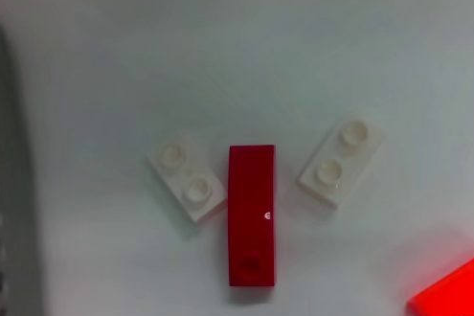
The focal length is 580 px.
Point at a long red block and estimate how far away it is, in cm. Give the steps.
Location: (251, 162)
Opposite edges: (251, 146), (251, 285)
Span in the image = 285 - 146 = 139 px
Real span ≈ 4.7 cm
Depth = focal length × real span / span in the image = 580 × 4.7 / 139 = 19.6 cm
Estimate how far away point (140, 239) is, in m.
0.206
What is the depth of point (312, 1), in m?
0.221
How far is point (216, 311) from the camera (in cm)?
19.7
